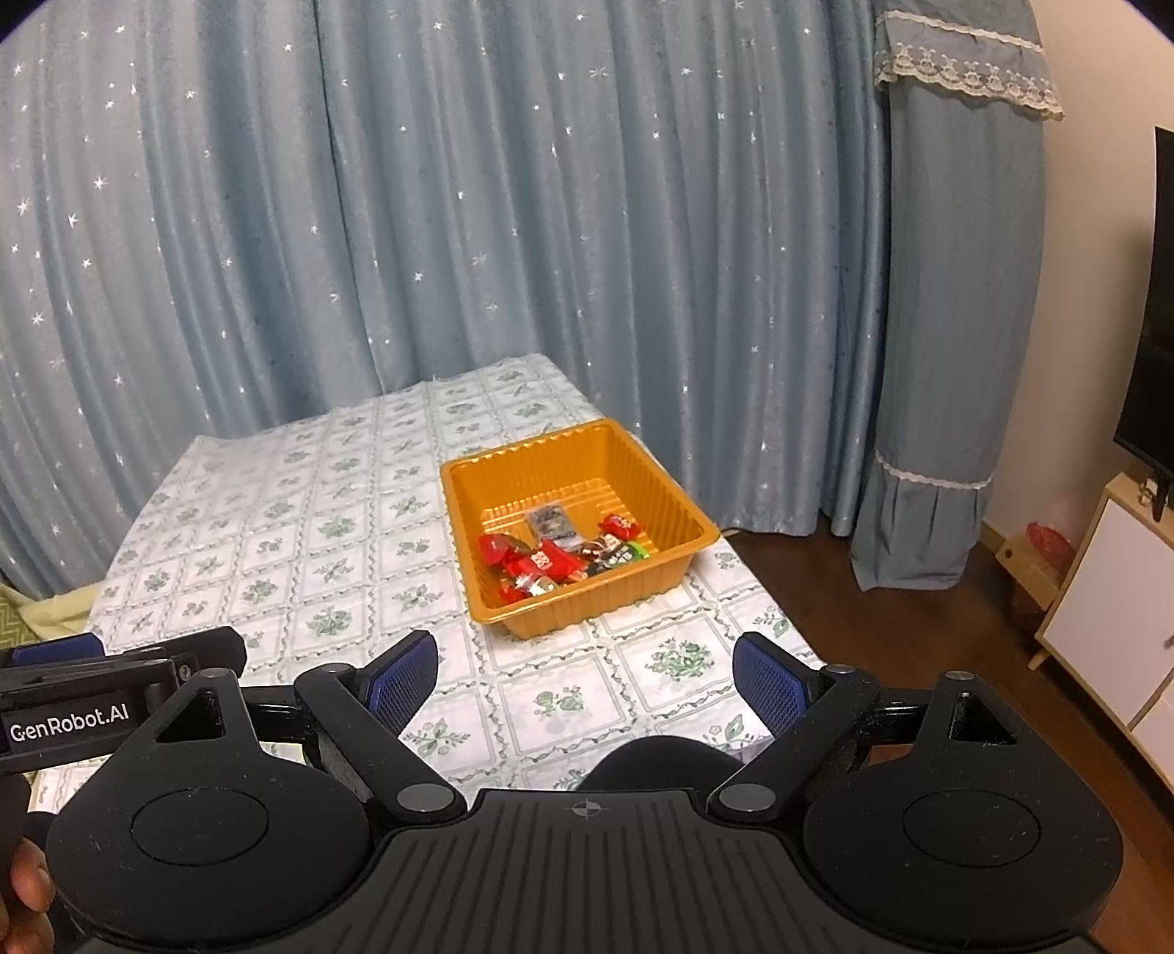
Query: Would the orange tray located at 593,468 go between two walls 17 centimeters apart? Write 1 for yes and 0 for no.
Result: 0
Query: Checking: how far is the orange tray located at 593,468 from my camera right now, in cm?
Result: 66.6
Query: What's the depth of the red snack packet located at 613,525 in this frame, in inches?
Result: 22.2
